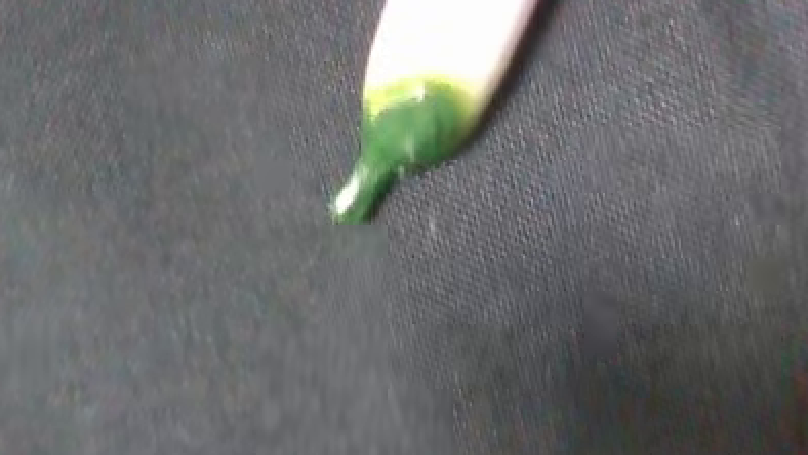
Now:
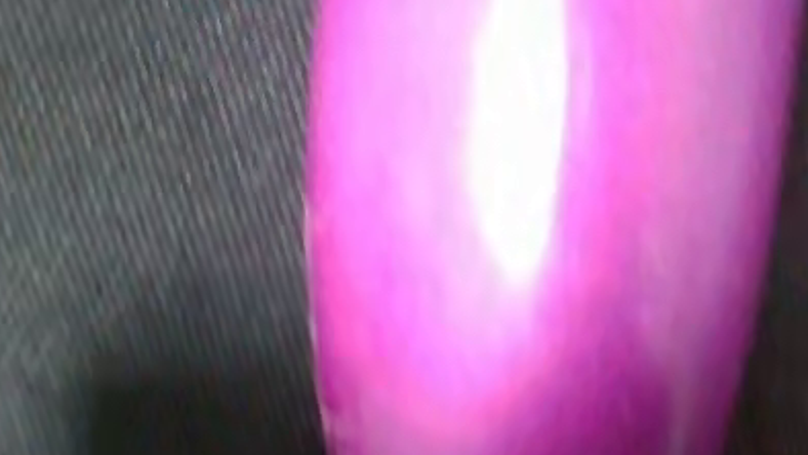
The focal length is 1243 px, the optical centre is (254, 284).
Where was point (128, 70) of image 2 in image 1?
out of view
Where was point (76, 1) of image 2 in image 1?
out of view
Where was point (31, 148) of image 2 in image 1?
out of view
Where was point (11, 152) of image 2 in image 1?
out of view
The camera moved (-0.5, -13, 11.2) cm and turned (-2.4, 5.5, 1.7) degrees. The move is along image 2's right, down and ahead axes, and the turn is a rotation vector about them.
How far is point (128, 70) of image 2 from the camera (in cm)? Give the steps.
Match in image 1: out of view, so can't triangulate
Estimated depth ≈ 16.8 cm
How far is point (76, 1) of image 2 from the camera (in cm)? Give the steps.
Match in image 1: out of view, so can't triangulate
Estimated depth ≈ 16.6 cm
